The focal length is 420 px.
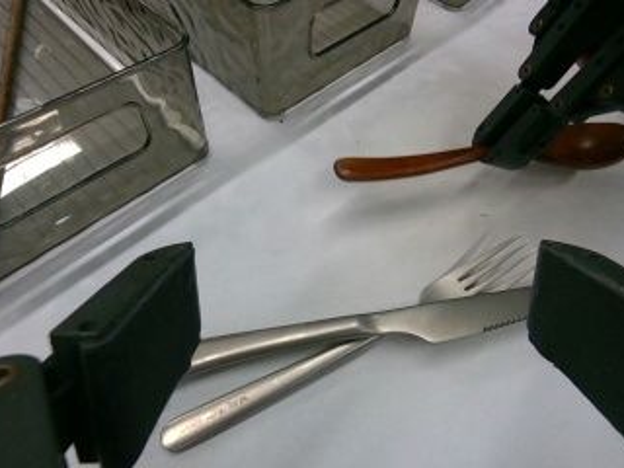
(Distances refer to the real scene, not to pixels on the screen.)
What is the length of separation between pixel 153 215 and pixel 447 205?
6.56 inches

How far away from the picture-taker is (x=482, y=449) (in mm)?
178

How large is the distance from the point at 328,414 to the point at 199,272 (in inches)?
3.70

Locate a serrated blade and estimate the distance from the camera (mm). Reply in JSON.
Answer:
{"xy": [387, 326], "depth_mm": 193}

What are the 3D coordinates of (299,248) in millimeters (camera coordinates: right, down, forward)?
(-6, 8, 226)

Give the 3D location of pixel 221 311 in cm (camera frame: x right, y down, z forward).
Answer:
(-4.4, 3.7, 20.7)

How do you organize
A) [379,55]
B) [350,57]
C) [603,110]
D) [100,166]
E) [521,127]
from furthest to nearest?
[379,55], [350,57], [100,166], [521,127], [603,110]

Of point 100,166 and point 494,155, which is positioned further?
point 100,166

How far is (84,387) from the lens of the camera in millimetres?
63

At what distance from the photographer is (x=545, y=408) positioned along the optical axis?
0.187 meters

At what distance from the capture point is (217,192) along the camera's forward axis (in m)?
0.243

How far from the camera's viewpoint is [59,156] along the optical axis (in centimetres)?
24.9

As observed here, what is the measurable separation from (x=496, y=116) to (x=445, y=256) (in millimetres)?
82

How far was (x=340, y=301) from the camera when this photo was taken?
21.1 cm

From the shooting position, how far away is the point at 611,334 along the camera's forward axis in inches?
2.80

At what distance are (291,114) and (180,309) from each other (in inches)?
8.40

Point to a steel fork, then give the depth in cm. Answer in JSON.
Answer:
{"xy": [348, 355], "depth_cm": 19.7}

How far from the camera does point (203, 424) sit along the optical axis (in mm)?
179

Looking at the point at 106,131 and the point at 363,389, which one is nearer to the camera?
the point at 363,389
